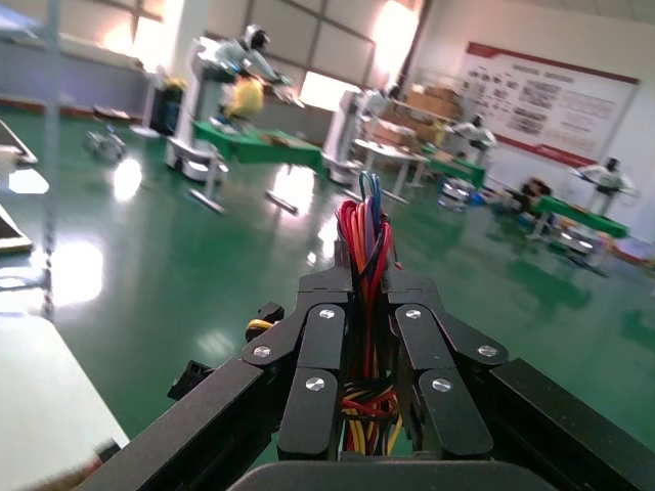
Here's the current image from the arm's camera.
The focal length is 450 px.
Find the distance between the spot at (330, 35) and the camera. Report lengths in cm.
That's 643.5 cm.
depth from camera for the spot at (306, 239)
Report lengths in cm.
Looks like 357.8 cm.
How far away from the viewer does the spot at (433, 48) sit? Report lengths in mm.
About 7327 mm.
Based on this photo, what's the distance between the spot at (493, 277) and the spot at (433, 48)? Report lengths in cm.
Straight line: 481.5 cm.
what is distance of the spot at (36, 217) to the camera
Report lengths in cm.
Roughly 273.1 cm from the viewpoint.
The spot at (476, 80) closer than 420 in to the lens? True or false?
true
